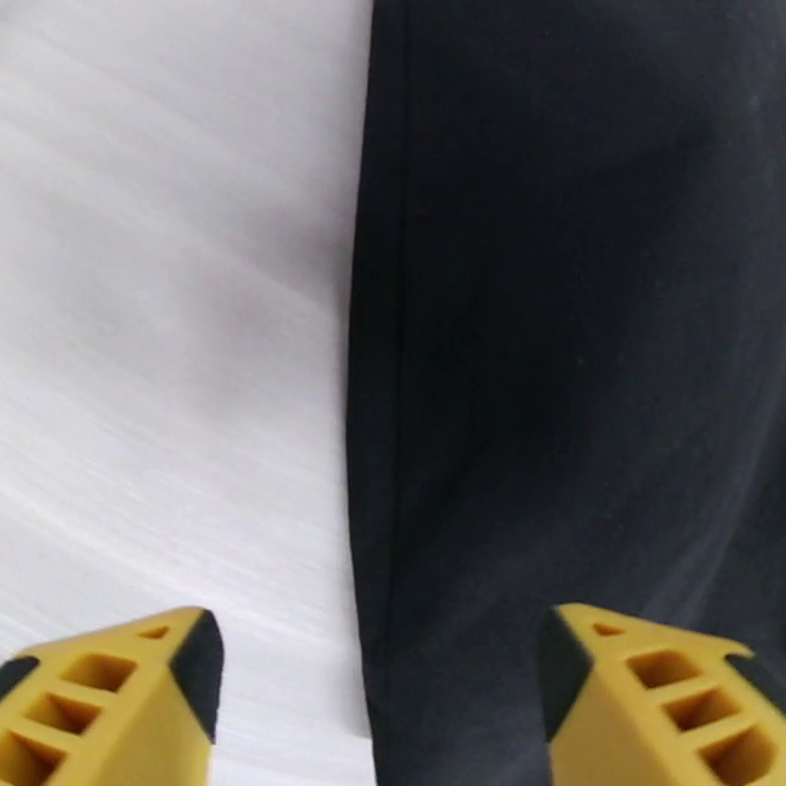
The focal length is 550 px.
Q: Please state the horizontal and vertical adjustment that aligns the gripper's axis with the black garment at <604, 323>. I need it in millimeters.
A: right 72mm and up 28mm
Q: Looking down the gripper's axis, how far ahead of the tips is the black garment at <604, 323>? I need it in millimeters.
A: approximately 87mm
